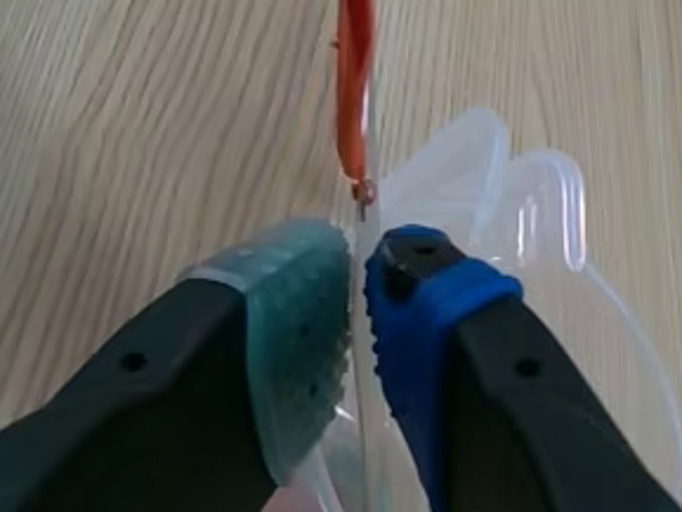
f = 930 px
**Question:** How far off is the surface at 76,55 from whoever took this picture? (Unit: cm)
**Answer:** About 26.5 cm.

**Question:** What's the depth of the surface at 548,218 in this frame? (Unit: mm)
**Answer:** Its depth is about 197 mm.

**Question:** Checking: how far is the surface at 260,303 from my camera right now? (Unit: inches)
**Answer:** Roughly 4.1 in.

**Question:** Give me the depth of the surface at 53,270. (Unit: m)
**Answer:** I'd estimate 0.237 m.

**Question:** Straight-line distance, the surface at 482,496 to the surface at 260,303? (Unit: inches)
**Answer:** Close to 1.3 in.

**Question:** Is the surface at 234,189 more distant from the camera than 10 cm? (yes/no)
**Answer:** yes

